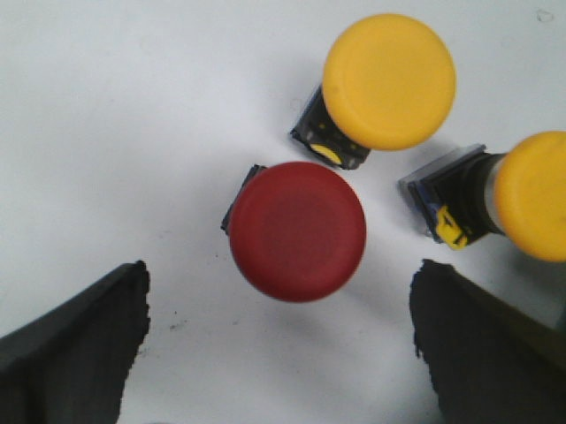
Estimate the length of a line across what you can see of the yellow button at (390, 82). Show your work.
Real size ≈ 3.8 cm
Edges: (323, 82), (455, 82)
Apparent size = 455 - 323 = 132 px
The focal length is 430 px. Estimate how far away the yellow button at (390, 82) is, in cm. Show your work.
Depth = focal length · real size / apparent size = 430 · 3.8 / 132 = 12.4 cm
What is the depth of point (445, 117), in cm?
12.5
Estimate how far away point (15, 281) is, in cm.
17.9
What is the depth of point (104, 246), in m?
0.184
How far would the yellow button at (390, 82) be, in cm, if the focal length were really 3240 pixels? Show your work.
Depth = focal length · real size / apparent size = 3240 · 3.8 / 132 = 93.3 cm
